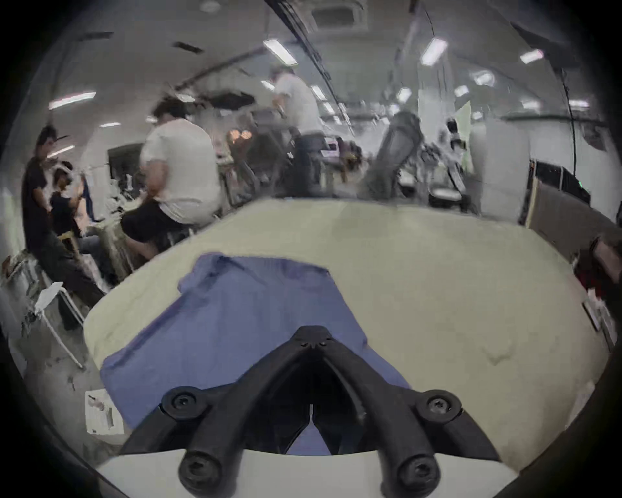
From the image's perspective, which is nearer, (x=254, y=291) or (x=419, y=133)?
(x=254, y=291)

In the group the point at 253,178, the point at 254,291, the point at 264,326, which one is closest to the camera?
the point at 264,326

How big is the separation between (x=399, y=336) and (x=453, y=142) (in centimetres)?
306.7

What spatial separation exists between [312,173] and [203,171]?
0.77 m

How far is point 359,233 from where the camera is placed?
0.62 metres

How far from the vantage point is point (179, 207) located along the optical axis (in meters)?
0.76

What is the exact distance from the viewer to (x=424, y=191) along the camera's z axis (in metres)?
3.21

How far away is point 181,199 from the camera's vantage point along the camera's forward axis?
0.76 m

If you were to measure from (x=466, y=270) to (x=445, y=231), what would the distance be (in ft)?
0.93

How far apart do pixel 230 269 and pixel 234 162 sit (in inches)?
43.03

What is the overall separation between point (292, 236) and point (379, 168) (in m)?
0.78

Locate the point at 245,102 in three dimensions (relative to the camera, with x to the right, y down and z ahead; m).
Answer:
(-2.343, -5.206, 4.894)

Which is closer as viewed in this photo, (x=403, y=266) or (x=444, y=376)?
(x=444, y=376)

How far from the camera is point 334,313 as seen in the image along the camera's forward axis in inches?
12.49

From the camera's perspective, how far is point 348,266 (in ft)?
1.48

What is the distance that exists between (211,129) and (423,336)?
7920mm

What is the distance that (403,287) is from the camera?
0.36m

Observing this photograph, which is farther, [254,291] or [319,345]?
[254,291]

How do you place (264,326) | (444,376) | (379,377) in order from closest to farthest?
(379,377), (444,376), (264,326)

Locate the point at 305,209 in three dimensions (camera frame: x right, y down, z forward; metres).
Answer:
(-0.028, -0.197, 0.899)

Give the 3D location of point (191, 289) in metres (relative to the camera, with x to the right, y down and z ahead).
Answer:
(-0.253, 0.085, 0.331)

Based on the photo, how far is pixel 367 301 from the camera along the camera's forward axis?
33.9 centimetres

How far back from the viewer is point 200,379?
0.608 feet
